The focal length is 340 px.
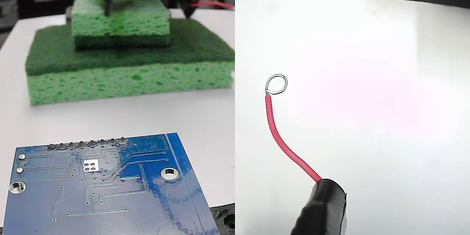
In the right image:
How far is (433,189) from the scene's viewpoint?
23.9 cm

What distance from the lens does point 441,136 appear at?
0.257 metres

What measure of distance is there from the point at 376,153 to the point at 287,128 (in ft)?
0.239

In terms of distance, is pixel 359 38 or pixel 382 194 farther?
pixel 359 38

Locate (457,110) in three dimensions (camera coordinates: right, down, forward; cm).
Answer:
(8.6, -0.6, 26.7)

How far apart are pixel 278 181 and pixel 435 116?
0.133 metres

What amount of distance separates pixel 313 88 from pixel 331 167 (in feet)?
0.227

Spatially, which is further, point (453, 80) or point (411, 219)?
point (453, 80)

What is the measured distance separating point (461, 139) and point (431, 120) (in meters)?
0.029

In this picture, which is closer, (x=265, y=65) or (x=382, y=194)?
(x=382, y=194)

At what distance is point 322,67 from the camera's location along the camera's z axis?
0.287 m

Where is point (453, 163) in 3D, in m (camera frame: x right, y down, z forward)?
(0.077, 0.036, 0.247)

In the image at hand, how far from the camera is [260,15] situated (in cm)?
31.8

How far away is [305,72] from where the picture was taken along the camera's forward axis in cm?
28.5

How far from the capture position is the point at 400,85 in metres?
0.277

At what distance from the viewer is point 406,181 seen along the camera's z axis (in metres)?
0.243

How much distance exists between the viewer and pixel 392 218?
231 millimetres

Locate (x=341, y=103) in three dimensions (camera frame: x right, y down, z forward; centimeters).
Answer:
(-0.8, -1.1, 27.1)

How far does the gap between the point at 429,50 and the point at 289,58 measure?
4.94 inches

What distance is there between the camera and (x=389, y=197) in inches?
9.37

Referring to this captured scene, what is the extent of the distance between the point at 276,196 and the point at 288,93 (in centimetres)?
8.7
